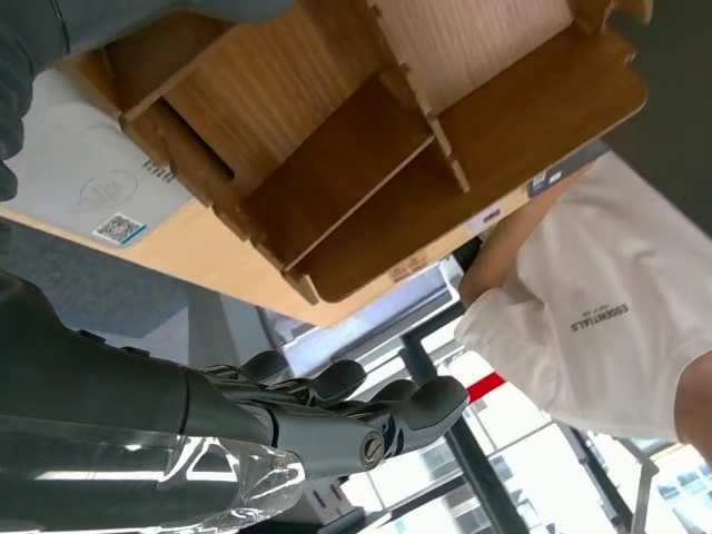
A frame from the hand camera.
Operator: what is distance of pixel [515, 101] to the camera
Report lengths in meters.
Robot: 0.251
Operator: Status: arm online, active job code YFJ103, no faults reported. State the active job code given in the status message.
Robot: The active job code is YFJ103.
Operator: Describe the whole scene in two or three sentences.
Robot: A tilted view shows a brown wooden organizer with several compartments on a light wood table, with dark grey robotic hands reaching in from the left. A person in a white T-shirt stands on the other side of the table. Bright windows with dark frames are visible in the background.
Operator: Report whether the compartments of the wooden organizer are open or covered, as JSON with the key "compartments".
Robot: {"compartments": "open"}
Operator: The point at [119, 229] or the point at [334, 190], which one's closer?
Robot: point at [334, 190]
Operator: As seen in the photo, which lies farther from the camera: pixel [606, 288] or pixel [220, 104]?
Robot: pixel [606, 288]
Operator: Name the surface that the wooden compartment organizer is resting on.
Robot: A light wood tabletop
